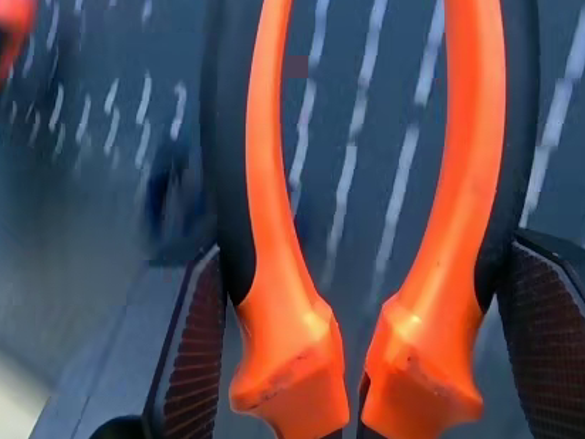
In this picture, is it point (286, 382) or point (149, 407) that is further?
point (286, 382)

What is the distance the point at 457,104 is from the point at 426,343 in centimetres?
3.7

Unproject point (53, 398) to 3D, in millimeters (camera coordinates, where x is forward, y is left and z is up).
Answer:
(64, 27, -20)

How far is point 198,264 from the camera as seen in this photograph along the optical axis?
83 millimetres

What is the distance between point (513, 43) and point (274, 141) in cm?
3.8

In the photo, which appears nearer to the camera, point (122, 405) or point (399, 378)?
point (122, 405)

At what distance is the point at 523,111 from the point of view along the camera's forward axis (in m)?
0.08

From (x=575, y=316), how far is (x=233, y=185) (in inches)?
1.98

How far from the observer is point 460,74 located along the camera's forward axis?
84mm

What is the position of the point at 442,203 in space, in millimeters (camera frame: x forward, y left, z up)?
(88, -24, 2)

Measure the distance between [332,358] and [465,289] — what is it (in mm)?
23

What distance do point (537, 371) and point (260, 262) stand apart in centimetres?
4.4

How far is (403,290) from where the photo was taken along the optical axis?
9.1 centimetres

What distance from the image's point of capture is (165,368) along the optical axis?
0.214 feet

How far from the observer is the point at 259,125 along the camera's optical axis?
85 millimetres

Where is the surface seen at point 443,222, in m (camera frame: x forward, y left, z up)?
(0.087, -0.023, 0.000)

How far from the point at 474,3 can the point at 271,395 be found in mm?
66

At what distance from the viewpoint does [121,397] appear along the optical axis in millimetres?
61

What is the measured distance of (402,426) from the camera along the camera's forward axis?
0.09 metres

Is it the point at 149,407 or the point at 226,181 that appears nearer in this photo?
the point at 149,407

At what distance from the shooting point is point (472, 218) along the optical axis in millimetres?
84
